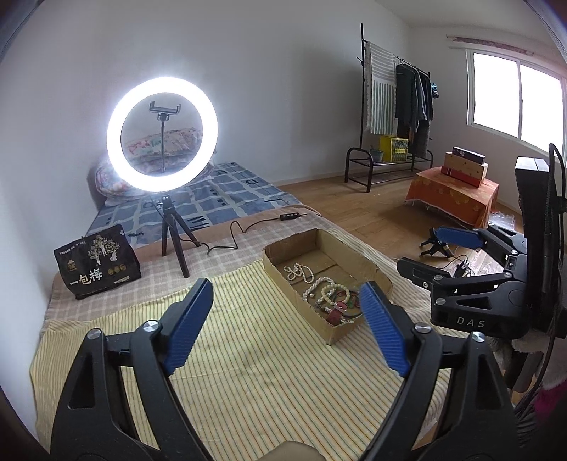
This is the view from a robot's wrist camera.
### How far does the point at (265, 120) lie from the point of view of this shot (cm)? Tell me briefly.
The depth of the point at (265, 120) is 170.7 centimetres.

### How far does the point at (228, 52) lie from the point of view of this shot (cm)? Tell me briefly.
The depth of the point at (228, 52) is 127.9 centimetres.

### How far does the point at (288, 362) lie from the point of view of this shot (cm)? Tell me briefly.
The depth of the point at (288, 362) is 30.7 centimetres.

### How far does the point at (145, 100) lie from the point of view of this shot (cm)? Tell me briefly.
The depth of the point at (145, 100) is 33.5 centimetres.

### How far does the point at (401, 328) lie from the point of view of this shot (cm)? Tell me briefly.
The depth of the point at (401, 328) is 7.7 centimetres.

